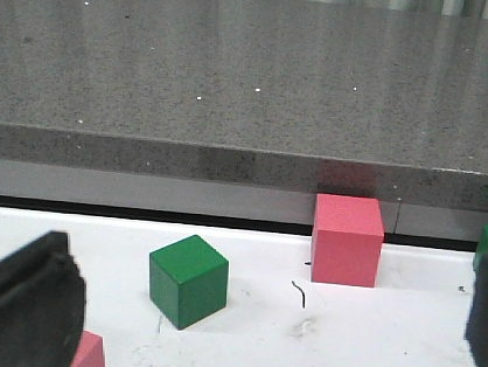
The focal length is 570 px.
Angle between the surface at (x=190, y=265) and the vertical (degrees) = 89
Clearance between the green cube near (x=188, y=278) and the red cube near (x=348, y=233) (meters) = 0.081
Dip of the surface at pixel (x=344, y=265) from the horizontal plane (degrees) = 89
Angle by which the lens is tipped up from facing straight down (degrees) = 58
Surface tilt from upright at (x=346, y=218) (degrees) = 90
